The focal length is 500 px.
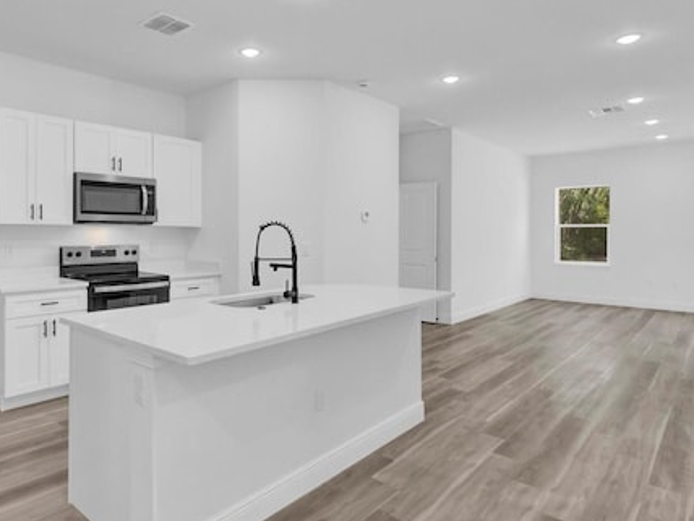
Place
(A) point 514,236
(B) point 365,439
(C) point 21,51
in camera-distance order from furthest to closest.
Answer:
(A) point 514,236 → (C) point 21,51 → (B) point 365,439

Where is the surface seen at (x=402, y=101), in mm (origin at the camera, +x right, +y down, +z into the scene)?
(601, -1780, 5640)

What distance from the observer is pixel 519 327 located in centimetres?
720

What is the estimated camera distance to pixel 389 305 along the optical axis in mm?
2838

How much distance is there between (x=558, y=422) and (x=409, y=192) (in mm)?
4312

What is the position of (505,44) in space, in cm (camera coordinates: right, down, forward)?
(121, -169, 404)

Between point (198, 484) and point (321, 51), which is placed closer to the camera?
point (198, 484)

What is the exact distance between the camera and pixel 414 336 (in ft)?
11.5

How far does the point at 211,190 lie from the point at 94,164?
1152 millimetres

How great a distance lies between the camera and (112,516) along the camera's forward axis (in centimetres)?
203

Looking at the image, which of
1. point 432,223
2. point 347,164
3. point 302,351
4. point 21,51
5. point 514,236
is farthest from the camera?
point 514,236

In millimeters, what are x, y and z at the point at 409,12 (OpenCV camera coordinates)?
(406, -1666, 3363)

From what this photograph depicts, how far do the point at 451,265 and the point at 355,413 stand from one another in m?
4.48

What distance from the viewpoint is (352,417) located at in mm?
2918

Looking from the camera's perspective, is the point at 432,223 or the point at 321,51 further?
the point at 432,223

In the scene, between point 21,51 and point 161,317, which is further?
point 21,51

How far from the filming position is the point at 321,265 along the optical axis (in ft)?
15.9

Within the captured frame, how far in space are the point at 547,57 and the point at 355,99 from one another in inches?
69.3

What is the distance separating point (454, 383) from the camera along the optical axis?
4.49m

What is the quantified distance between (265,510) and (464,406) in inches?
81.1

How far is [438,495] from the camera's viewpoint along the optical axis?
2.65 meters

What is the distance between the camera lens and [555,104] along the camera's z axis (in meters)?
6.03

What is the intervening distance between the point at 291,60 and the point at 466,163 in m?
4.07
